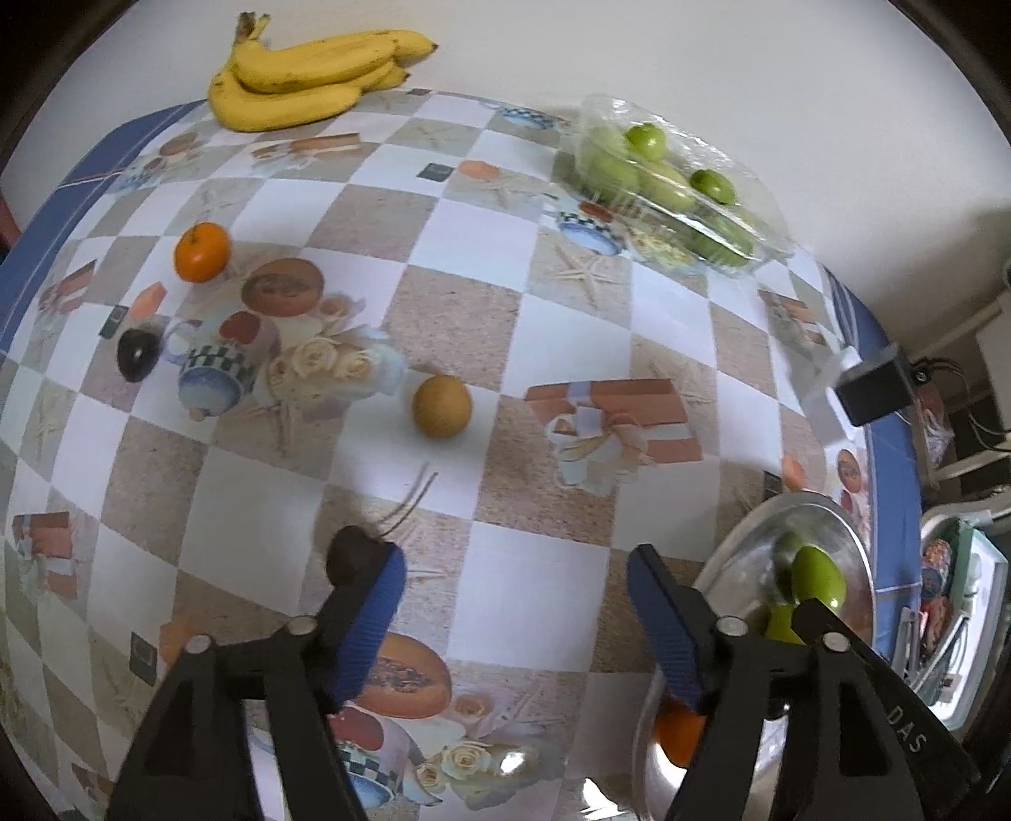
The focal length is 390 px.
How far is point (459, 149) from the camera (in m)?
0.234
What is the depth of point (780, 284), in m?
0.288
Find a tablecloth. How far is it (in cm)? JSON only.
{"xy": [493, 265], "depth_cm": 20.4}
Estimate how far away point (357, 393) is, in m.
0.169
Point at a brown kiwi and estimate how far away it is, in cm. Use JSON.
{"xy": [441, 407], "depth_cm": 15.5}
